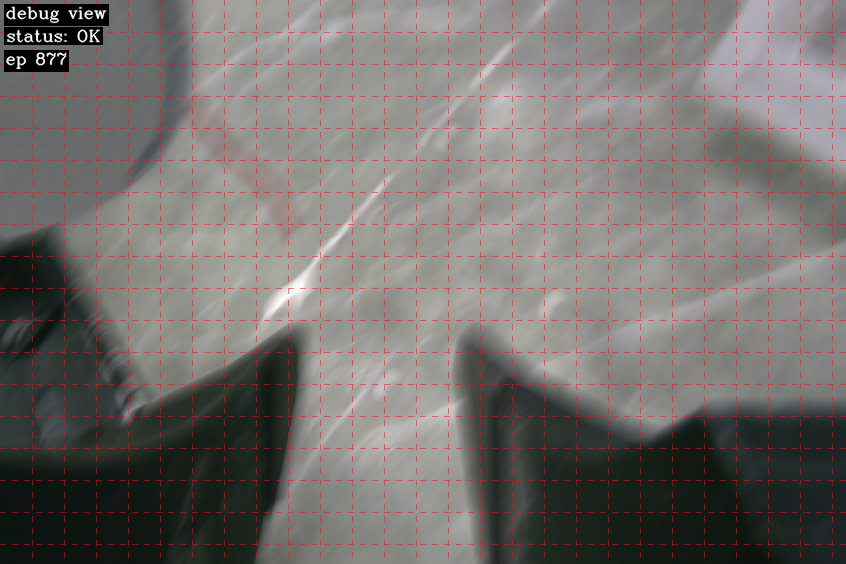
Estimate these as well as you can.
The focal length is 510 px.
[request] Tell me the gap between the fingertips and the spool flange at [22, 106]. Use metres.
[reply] 0.105
